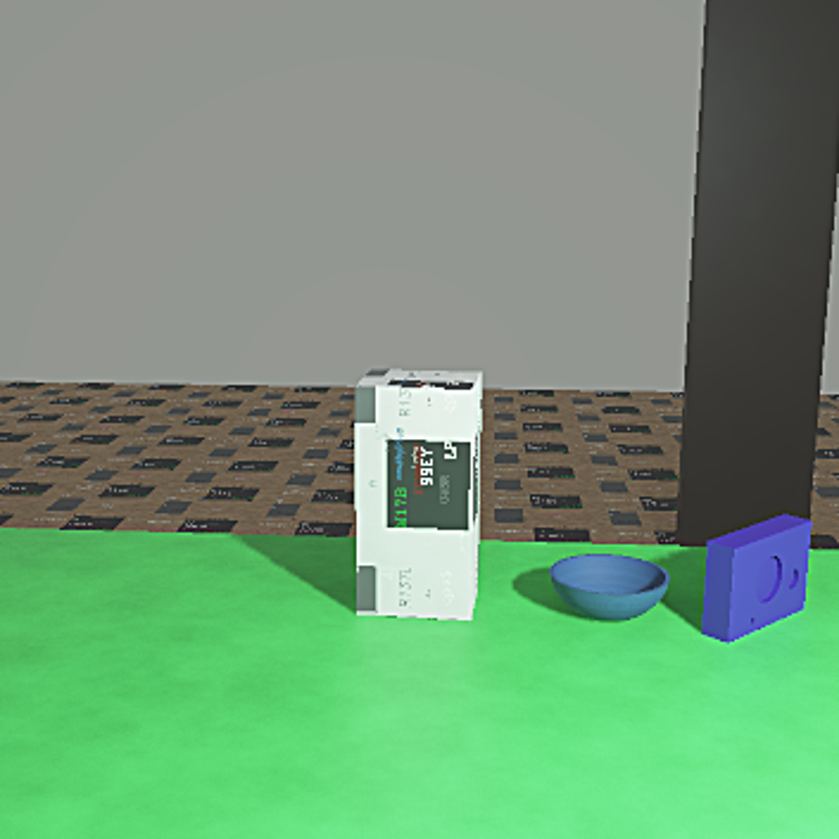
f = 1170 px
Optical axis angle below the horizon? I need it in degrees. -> 13°
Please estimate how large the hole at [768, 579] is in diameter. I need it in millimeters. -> 37 millimeters
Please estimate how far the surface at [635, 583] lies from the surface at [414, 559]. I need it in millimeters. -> 186 millimeters
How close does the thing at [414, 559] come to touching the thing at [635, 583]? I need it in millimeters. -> 58 millimeters
